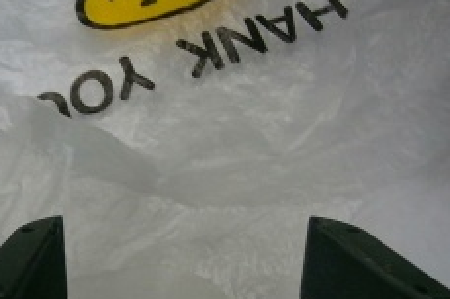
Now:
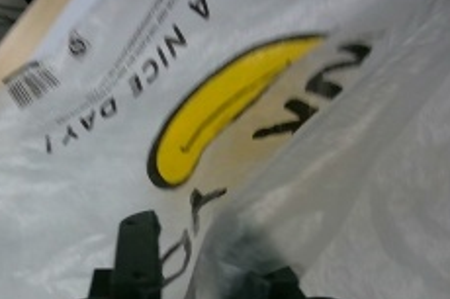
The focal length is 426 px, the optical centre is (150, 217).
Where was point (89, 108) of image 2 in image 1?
out of view
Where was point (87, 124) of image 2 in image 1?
out of view
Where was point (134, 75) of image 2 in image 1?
out of view
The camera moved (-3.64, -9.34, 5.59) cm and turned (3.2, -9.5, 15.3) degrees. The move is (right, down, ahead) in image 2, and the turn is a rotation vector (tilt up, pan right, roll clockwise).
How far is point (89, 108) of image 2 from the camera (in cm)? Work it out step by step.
Match in image 1: out of view, so can't triangulate
Depth ≈ 29.8 cm
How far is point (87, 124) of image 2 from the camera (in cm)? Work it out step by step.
Match in image 1: out of view, so can't triangulate
Depth ≈ 29.2 cm
